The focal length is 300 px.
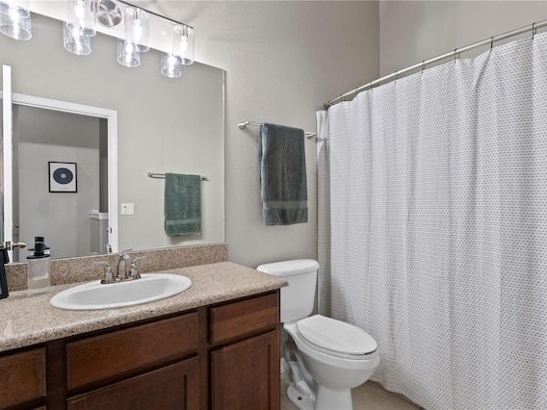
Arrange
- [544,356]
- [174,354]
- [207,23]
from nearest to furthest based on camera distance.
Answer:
[174,354], [544,356], [207,23]

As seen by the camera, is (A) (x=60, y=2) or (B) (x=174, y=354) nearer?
(B) (x=174, y=354)

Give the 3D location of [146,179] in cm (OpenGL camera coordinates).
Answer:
(-65, 13, -154)

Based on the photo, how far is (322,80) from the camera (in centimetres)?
230

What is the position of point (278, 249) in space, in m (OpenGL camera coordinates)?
(0.04, -0.31, -2.07)

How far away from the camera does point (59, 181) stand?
4.28ft

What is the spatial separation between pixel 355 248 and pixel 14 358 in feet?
5.77

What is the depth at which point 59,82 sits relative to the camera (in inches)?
51.3

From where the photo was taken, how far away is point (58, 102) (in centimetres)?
130

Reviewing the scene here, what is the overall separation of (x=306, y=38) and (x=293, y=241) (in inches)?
58.5

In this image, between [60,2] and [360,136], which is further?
[360,136]

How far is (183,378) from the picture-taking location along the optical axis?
3.52 ft

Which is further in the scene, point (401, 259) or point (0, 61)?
point (401, 259)

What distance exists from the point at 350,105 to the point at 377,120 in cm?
26

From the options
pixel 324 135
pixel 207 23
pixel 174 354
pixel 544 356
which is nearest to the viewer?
pixel 174 354

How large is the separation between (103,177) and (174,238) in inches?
18.1

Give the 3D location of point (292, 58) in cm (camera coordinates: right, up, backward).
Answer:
(13, 104, -212)

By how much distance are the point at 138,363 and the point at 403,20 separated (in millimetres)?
3032

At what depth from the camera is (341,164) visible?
213 cm

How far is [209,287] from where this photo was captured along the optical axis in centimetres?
124

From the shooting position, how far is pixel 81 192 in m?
1.36

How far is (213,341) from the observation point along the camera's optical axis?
1.14 m

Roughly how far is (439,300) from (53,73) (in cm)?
214
